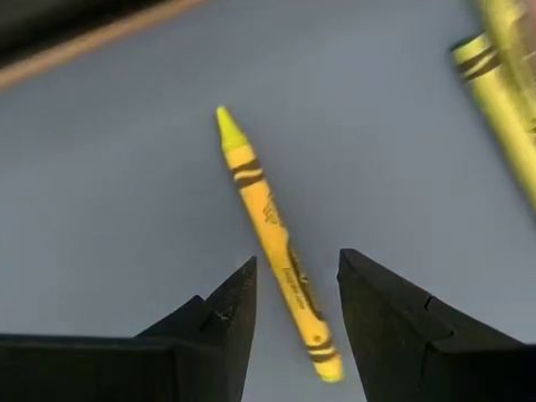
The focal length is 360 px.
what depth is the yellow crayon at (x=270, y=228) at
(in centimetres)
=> ~11.0 cm
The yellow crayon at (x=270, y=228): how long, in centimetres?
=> ~9.4 cm
